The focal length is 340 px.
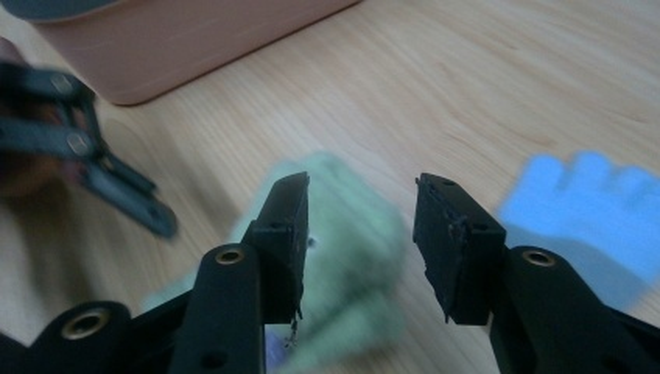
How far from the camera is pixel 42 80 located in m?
0.146

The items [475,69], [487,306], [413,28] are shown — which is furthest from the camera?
[413,28]

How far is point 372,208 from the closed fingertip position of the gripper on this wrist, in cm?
8.1

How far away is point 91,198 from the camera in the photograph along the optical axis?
208mm

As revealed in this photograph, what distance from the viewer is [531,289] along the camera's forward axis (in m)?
0.059

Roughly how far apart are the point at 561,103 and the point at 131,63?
0.953ft

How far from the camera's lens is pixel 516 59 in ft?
0.840

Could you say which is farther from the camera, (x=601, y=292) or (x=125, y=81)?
(x=125, y=81)

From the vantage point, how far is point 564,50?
0.259 metres

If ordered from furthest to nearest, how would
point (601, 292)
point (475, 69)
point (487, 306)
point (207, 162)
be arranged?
1. point (475, 69)
2. point (207, 162)
3. point (601, 292)
4. point (487, 306)

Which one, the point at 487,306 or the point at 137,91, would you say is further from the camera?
the point at 137,91

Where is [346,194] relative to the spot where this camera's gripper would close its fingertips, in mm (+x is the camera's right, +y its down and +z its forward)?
(1, -2, 84)

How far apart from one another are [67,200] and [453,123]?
251mm

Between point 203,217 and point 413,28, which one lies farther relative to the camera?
point 413,28

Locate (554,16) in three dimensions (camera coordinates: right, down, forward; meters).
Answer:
(0.189, -0.143, 0.282)

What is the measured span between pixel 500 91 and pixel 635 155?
0.089m

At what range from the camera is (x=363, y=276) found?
0.549 ft

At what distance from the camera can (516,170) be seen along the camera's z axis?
20.5cm

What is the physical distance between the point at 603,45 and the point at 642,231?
17.0 cm

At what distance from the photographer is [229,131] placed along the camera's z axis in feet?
0.759

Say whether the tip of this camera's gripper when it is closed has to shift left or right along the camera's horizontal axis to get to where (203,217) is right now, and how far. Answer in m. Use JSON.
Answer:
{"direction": "left", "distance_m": 0.083}

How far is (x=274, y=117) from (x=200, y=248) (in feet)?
0.332

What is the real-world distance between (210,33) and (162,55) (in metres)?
0.036

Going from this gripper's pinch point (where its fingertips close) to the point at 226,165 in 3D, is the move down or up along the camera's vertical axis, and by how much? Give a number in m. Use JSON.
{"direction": "up", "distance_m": 0.020}

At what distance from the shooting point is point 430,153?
0.214 m

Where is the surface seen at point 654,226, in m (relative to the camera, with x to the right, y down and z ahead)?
(0.164, 0.020, 0.169)

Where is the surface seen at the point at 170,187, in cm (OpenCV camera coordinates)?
(-9.9, 0.1, 21.0)
